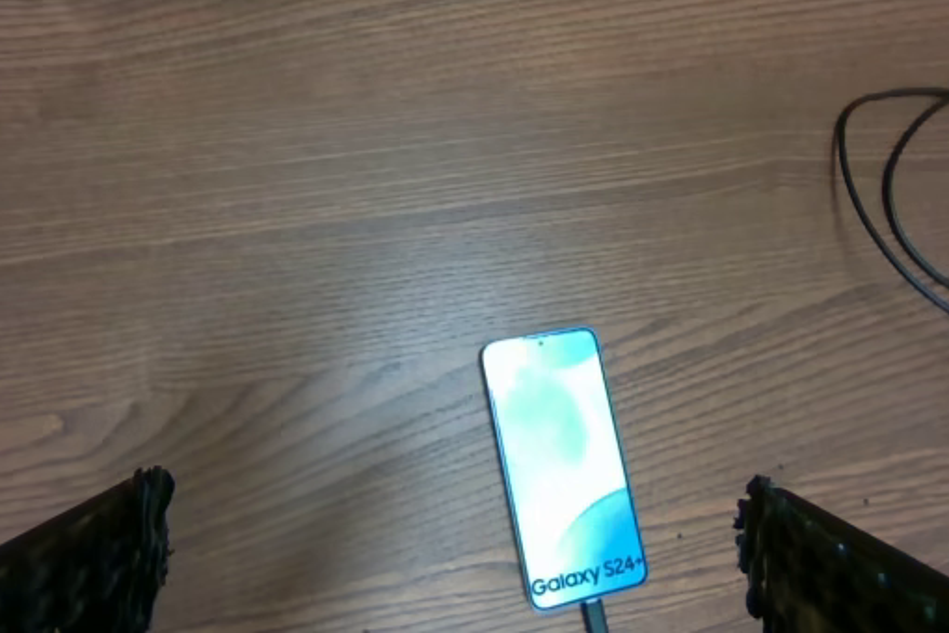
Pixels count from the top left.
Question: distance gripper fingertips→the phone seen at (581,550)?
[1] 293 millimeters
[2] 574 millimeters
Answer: 1

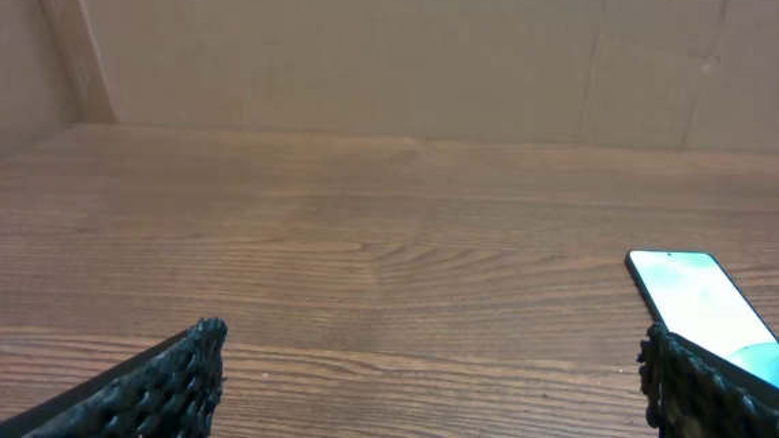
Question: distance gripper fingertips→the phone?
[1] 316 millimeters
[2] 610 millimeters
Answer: 1

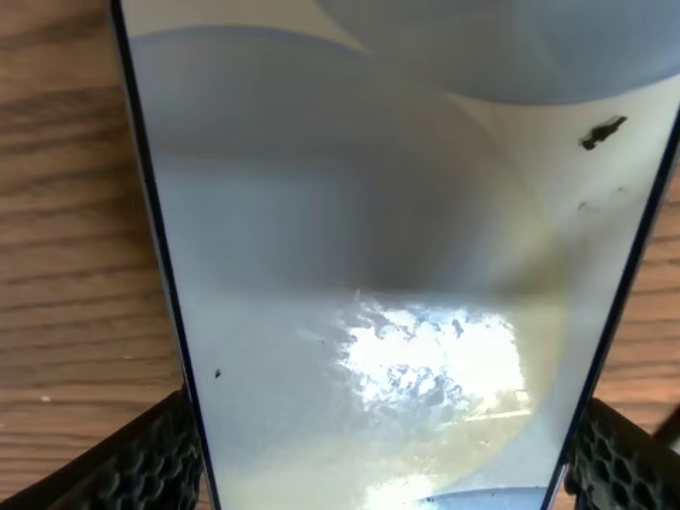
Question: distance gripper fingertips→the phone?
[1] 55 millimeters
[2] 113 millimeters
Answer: 1

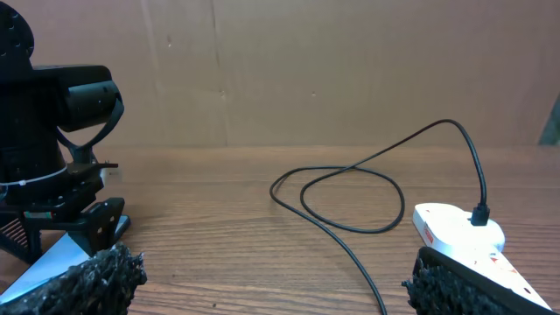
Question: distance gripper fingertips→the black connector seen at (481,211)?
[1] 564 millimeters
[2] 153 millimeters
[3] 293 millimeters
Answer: 3

